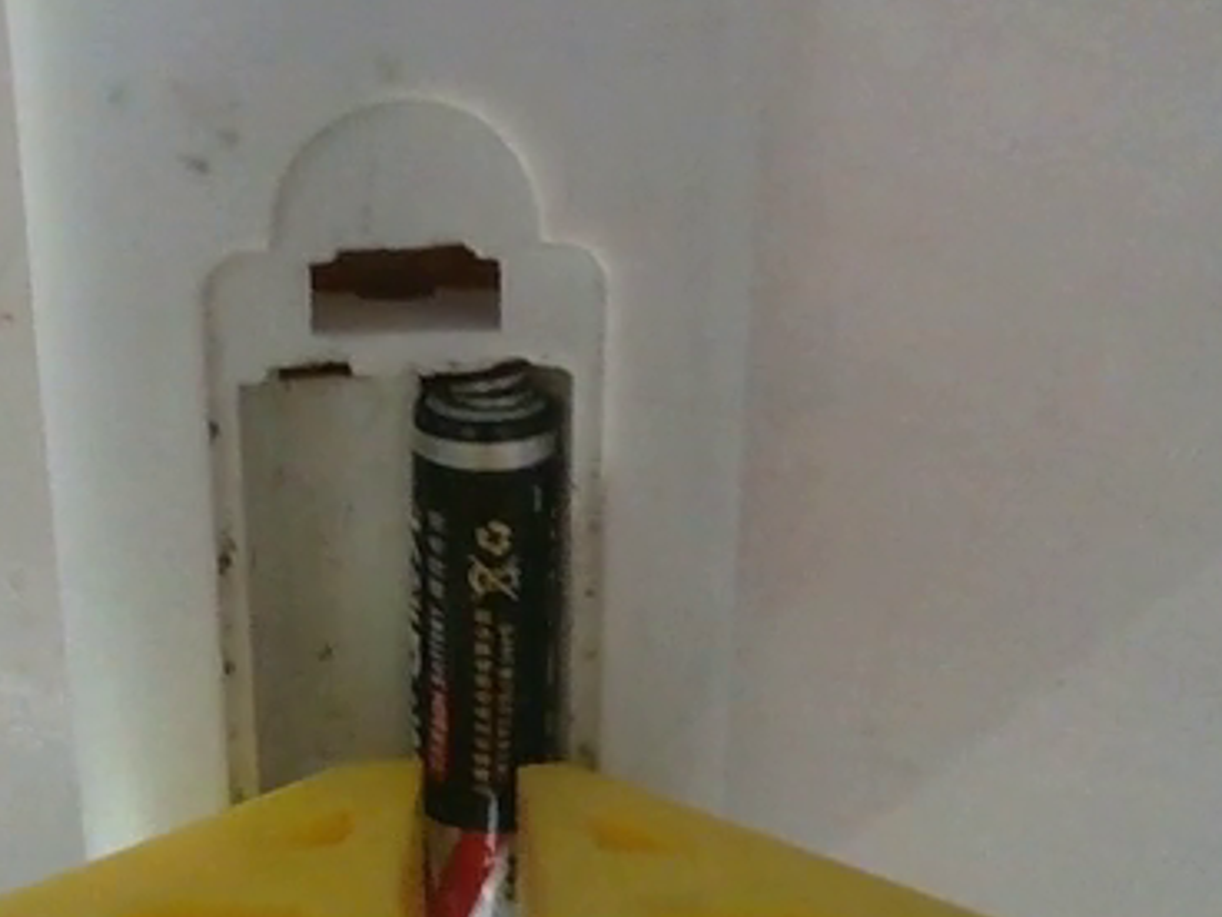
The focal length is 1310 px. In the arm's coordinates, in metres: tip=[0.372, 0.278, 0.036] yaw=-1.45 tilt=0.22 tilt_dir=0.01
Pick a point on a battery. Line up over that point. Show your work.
Battery: at (486, 589)
Spot straight below the gripper: (474, 822)
Error right in the image ≈ 0.000 m
Error up in the image ≈ 0.019 m
Image right, in the arm's axes = (cos(yaw), sin(yaw)) = (cos(-1.45), sin(-1.45)) = (0.121, -0.993)
Image up, in the arm's axes = (-sin(yaw), cos(yaw)) = (0.993, 0.121)
Move = error right × image right + error up × image up = 0.000 × (0.121, -0.993) + 0.019 × (0.993, 0.121) = (0.019, 0.002) m
New position = tip + move = (0.372, 0.278) + (0.019, 0.002) = (0.391, 0.280) m
Length of the move = √(0.019² + 0.002²) = 0.019 m
Lined up to begin with (within 0.02 m)? 0.019 < 0.02, so yes
